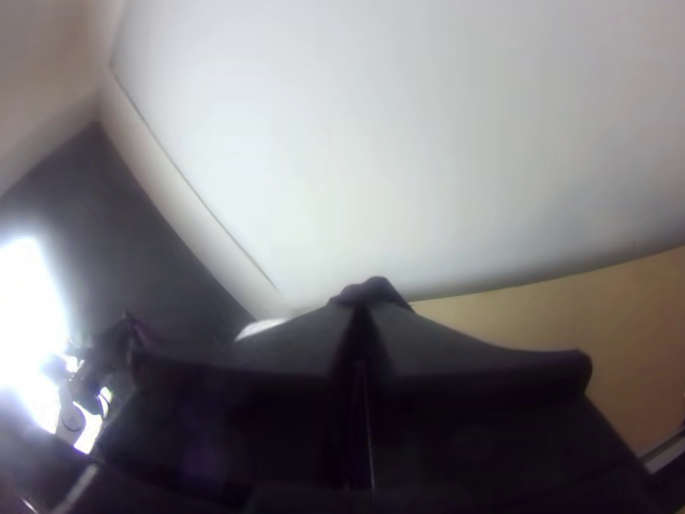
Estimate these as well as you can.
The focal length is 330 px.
Work out how far the spot at (320, 32) is from the spot at (459, 167). Measure in cm. Just the number. -> 37.3
Tell me: the spot at (320, 32) or the spot at (518, 88), which is nearer the camera? -> spot at (518, 88)
Need the farther of the spot at (85, 231) and the spot at (321, 167) from the camera. -> spot at (85, 231)
